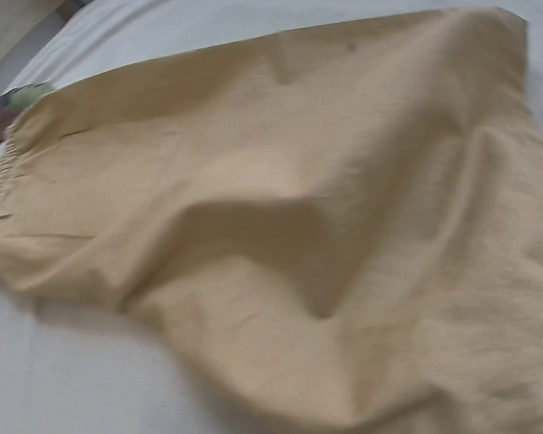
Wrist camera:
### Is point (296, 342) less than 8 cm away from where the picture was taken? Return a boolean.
False

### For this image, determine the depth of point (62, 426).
Roughly 11.9 cm

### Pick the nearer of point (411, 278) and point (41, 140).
Point (411, 278)

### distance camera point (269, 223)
Roughly 12.7 cm

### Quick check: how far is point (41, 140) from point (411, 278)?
Roughly 32.9 cm

